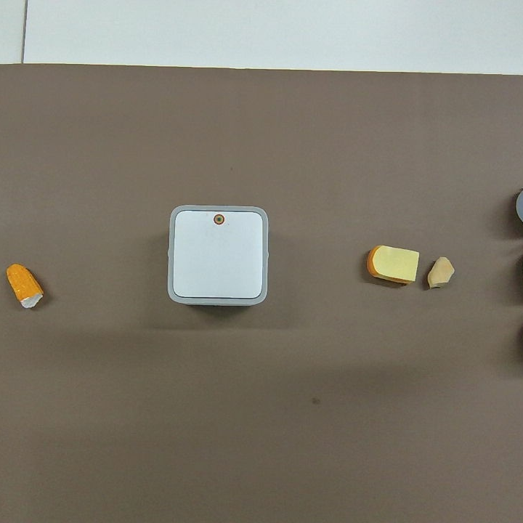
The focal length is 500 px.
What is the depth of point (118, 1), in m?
0.951
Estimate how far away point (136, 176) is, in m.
0.899
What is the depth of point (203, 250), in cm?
75.7
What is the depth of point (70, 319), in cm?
86.3
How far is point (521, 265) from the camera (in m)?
0.878
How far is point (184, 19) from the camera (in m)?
0.948
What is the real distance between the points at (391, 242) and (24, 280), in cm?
63.8
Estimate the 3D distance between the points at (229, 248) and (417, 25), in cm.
59.5
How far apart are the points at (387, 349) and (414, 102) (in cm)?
45.9
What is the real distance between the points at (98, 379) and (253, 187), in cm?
43.2
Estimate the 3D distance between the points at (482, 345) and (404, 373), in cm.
14.5
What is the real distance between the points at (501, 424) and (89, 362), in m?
0.712
